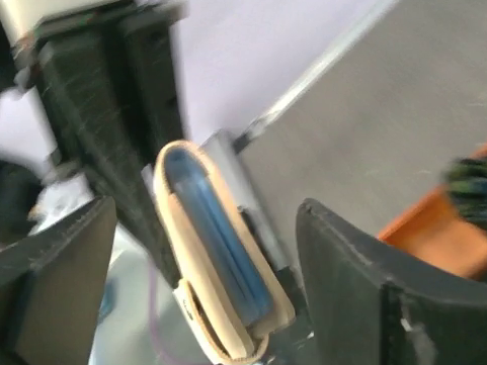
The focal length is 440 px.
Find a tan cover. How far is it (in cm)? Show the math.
Location: (233, 344)
Opposite edges: (157, 161), (262, 353)
Size in pixels = sqrt((262 - 157)^2 + (353 - 161)^2) = 219 px
Physical size: about 7.6 cm
Distance from the camera = focal length * physical size / size in pixels = 440 * 7.6 / 219 = 15.3 cm
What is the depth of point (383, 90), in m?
0.635
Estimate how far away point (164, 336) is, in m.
0.744
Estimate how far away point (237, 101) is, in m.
0.859
